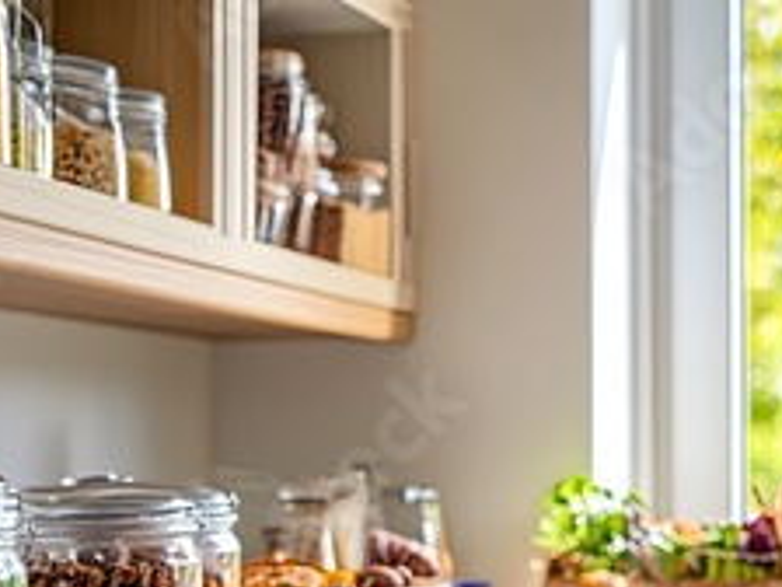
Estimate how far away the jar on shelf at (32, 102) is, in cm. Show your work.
Edges: (31, 11), (33, 174)
Real size ~ 13.2 cm
Apparent size = sqrt((33 - 31)**2 + (174 - 11)**2) = 163 px
Focal length ~ 2370 px
Distance from the camera = focal length * real size / apparent size = 2370 * 13.2 / 163 = 191.9 cm
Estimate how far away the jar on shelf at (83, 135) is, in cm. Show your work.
Edges: (87, 57), (90, 190)
Real size ~ 11.4 cm
Apparent size = sqrt((90 - 87)**2 + (190 - 57)**2) = 133 px
Distance from the camera = focal length * real size / apparent size = 2370 * 11.4 / 133 = 203.1 cm
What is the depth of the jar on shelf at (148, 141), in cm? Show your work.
Edges: (142, 89), (149, 207)
Real size ~ 10.7 cm
Apparent size = sqrt((149 - 142)**2 + (207 - 89)**2) = 118 px
Distance from the camera = focal length * real size / apparent size = 2370 * 10.7 / 118 = 214.9 cm
